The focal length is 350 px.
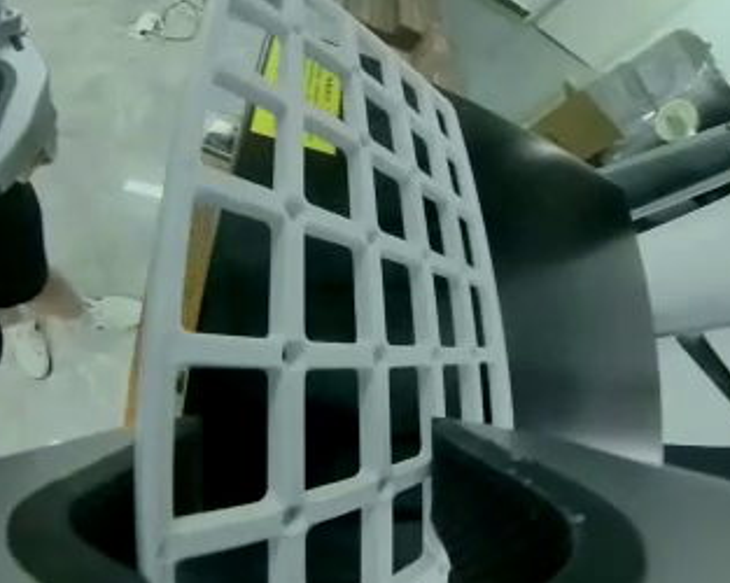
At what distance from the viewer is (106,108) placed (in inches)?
47.86

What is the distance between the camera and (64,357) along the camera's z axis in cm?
103.1

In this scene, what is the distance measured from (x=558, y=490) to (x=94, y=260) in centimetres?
153.1

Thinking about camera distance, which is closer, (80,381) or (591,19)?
(80,381)

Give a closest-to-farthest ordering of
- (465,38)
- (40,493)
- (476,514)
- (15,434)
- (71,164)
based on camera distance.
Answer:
(40,493), (476,514), (15,434), (71,164), (465,38)

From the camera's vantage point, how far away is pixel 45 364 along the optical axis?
3.257 ft

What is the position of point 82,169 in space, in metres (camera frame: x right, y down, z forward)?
(-1.186, -0.502, 1.146)

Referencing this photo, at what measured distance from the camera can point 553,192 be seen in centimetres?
25.0

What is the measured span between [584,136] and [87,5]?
9.450 feet

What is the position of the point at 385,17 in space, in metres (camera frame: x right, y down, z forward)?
(0.197, -1.844, 1.992)

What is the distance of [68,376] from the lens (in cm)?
102.9

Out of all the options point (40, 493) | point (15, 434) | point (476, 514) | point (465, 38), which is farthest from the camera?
point (465, 38)

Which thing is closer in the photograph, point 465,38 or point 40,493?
point 40,493

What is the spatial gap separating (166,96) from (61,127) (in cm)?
51.7

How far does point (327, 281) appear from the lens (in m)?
0.156

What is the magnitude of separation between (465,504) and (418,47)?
2589 mm

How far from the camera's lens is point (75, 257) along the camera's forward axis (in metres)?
1.100

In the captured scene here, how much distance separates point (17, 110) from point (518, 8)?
384.4 cm

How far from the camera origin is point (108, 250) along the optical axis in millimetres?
1160

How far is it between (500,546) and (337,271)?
0.118 meters

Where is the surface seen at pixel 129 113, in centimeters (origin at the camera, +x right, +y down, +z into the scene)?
(-106.5, -80.9, 126.2)

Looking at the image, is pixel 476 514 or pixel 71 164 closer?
pixel 476 514

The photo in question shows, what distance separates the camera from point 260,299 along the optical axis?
0.131 m
